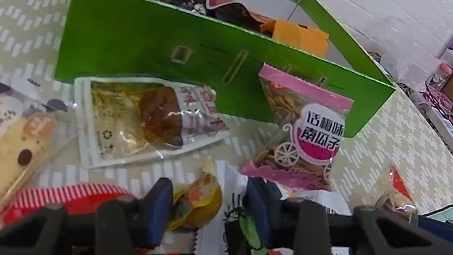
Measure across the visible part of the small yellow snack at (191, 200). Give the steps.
Real size ≈ 2.0 cm
Edges: (181, 187), (208, 222)
Size in the image = √((208 − 181)² + (222 − 187)²) = 44 px
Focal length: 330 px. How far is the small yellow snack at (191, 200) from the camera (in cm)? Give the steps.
Depth = focal length × real size / size in the image = 330 × 2.0 / 44 = 15.0 cm
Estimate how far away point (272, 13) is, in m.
0.43
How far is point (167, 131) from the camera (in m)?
0.18
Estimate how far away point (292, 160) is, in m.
0.20
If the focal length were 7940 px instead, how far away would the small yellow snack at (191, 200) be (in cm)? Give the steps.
Depth = focal length × real size / size in the image = 7940 × 2.0 / 44 = 360.9 cm
